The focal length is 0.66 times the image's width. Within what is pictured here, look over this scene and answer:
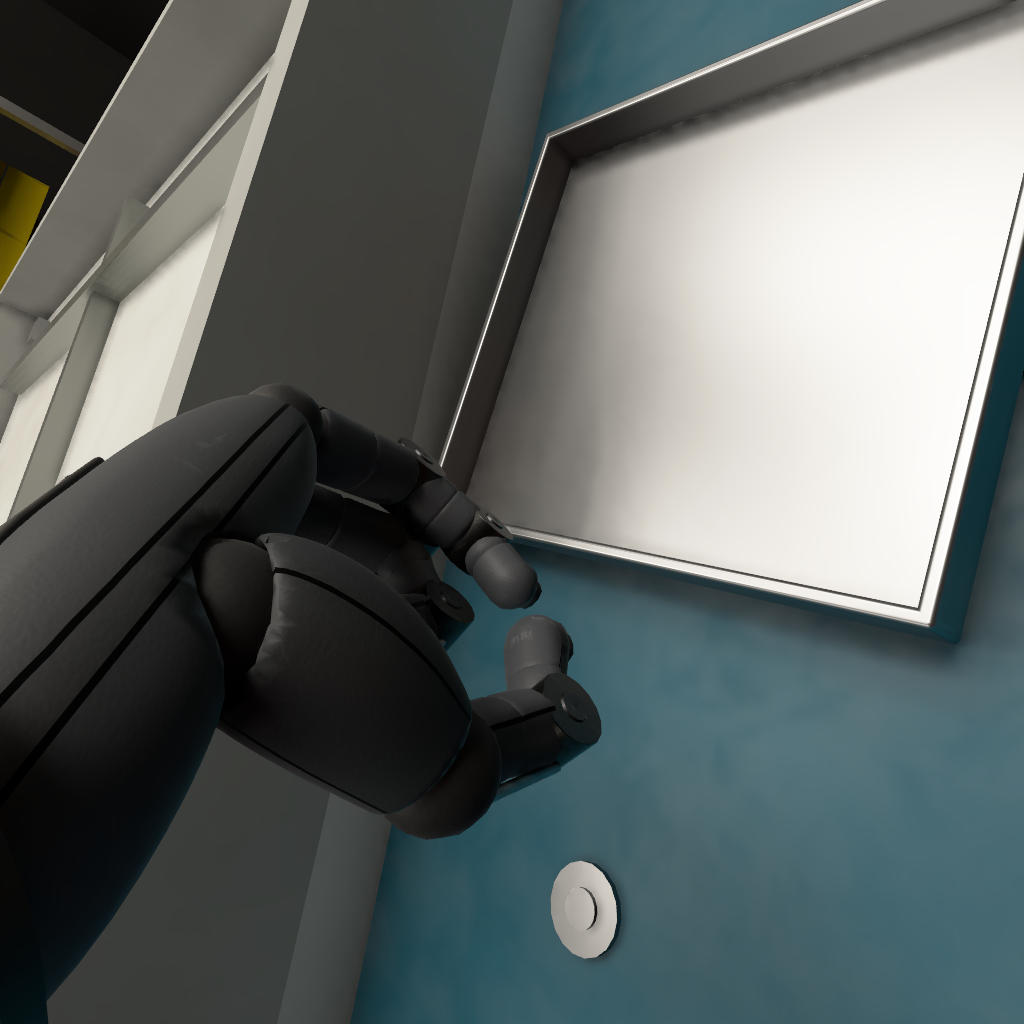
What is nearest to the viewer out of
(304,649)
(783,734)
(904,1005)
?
(304,649)

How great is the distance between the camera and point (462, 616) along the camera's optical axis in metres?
0.136

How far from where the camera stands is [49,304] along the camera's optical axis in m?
2.017

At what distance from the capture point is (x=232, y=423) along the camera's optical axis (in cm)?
9.7

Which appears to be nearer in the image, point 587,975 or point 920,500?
point 920,500

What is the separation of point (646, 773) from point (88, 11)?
21.104 ft

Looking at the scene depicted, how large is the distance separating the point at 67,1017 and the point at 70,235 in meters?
1.790

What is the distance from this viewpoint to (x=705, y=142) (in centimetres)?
37.4

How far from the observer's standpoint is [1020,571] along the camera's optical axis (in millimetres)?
222

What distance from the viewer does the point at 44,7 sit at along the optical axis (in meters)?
4.751

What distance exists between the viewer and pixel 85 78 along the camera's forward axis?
4905 mm

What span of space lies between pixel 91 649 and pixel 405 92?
1.511 feet

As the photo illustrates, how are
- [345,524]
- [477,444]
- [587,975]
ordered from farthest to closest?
[477,444]
[587,975]
[345,524]

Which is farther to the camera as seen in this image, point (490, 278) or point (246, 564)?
point (490, 278)

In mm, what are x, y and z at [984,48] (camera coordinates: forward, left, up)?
(277, -189, 185)

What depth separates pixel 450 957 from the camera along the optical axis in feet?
1.113

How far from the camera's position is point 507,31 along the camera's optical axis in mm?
497

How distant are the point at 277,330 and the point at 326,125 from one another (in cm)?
12.7

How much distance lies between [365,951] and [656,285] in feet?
1.299

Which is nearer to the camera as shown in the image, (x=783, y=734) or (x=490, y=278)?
(x=783, y=734)

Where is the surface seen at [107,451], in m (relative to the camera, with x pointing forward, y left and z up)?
(1.003, 0.585, 0.087)

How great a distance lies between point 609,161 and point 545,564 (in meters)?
0.255

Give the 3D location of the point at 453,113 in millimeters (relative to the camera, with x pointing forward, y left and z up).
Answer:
(458, 39, 263)
